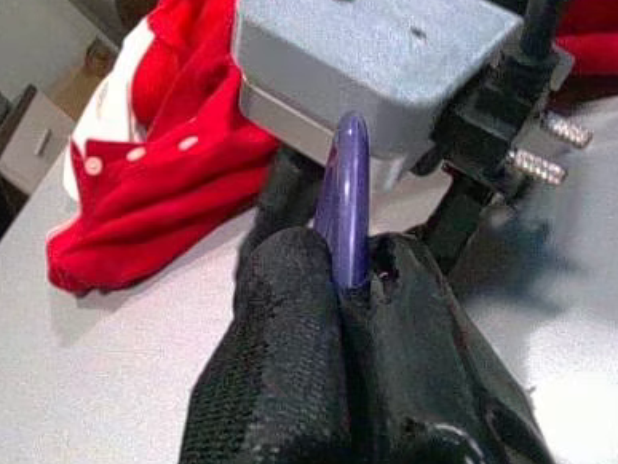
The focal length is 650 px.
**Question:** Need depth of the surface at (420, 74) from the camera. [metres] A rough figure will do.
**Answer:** ~0.14 m

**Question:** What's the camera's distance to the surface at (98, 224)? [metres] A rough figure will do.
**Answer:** ~0.40 m

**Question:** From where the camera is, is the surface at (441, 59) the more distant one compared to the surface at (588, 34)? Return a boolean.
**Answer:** false

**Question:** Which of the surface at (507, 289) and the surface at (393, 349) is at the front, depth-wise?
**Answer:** the surface at (393, 349)

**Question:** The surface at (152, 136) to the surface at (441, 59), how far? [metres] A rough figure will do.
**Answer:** ~0.34 m

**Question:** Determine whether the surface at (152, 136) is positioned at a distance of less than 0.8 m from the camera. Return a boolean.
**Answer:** true

